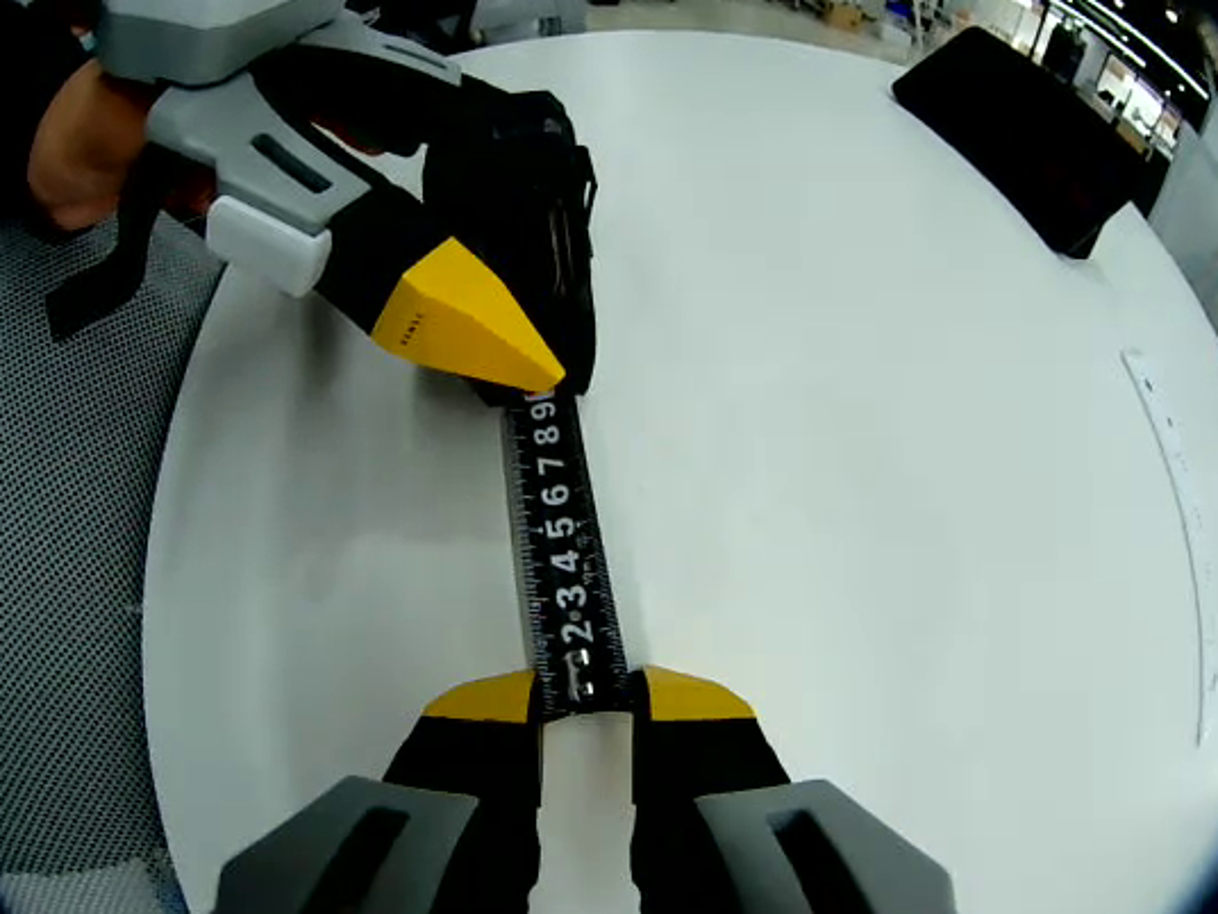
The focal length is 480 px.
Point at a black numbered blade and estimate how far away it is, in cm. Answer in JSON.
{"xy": [580, 667], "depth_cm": 10.7}
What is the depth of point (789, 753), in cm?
11.0
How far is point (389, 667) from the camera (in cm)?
13.0
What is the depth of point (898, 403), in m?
0.155
